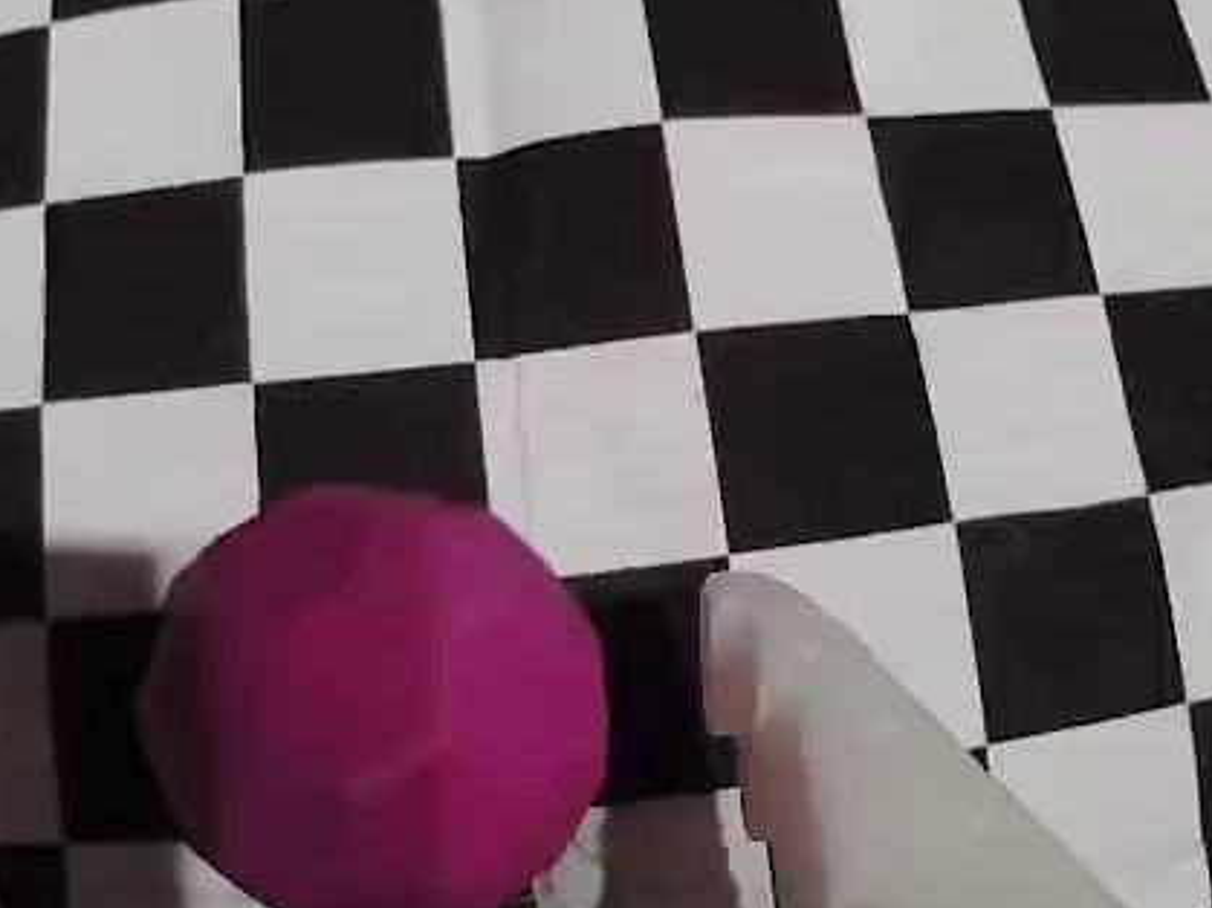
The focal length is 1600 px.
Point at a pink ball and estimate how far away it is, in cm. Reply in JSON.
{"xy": [377, 686], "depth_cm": 10.0}
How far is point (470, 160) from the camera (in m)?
0.15
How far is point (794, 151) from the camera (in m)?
0.15
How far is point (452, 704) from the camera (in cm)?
10.0
